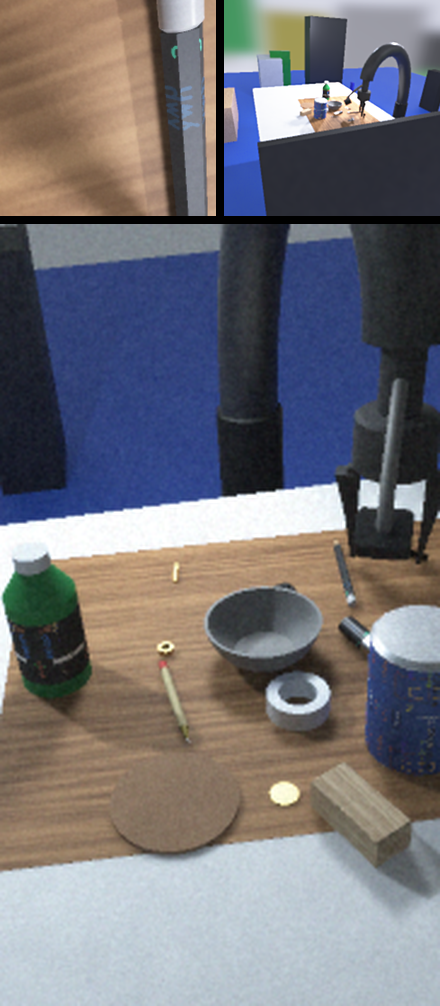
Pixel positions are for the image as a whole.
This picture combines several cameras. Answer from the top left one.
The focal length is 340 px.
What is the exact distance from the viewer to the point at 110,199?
0.325 feet

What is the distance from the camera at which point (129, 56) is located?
0.273 feet

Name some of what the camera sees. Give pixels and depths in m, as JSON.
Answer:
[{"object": "pencil", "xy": [186, 111], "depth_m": 0.082}]

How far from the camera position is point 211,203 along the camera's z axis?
0.105 meters

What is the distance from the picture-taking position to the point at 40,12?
7.5cm

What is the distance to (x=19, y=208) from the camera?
0.311 ft
